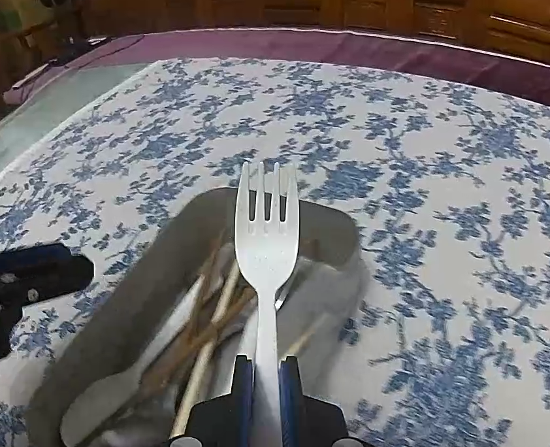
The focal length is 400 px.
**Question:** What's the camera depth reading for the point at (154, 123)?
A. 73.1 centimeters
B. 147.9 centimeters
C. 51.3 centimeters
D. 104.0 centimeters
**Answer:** C.

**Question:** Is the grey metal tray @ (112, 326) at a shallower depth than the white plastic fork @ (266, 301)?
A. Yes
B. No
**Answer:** B.

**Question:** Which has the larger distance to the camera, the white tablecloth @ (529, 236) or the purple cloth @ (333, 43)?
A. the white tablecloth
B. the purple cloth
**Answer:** B.

